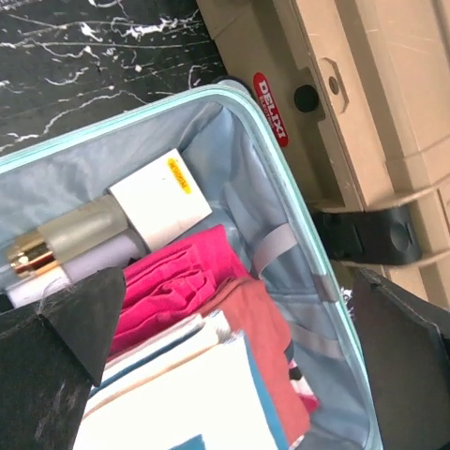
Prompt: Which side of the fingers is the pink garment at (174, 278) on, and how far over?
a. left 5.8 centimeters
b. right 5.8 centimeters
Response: a

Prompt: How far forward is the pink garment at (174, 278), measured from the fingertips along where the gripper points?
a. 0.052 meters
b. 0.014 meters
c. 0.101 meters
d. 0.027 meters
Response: c

